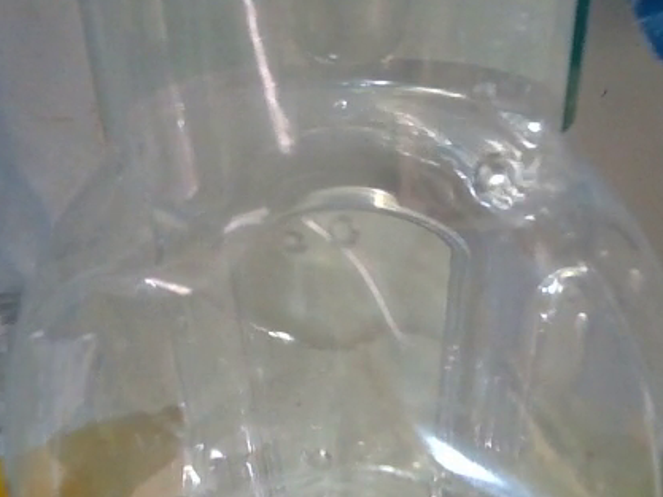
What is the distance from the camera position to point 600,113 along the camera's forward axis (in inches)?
4.47

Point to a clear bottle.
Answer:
(352, 364)

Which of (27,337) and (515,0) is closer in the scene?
(515,0)

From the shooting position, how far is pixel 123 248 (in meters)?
0.124

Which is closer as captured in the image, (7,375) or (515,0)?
(515,0)

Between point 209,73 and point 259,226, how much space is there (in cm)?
3.0

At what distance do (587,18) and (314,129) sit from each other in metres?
0.053

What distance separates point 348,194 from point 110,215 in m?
0.046

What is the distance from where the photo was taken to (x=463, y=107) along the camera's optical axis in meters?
0.115

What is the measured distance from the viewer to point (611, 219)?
0.400 feet

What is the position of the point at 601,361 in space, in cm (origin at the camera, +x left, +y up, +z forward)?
(-5.7, -2.4, 13.1)

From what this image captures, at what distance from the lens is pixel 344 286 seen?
12.3 cm

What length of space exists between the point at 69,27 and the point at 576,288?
0.109m

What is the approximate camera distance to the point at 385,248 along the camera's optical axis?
0.123 meters

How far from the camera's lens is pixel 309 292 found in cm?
12.3

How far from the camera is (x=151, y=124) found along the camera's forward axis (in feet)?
0.379

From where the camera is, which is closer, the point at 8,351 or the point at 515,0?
the point at 515,0

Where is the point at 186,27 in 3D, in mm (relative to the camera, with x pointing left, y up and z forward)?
(25, 39, 108)
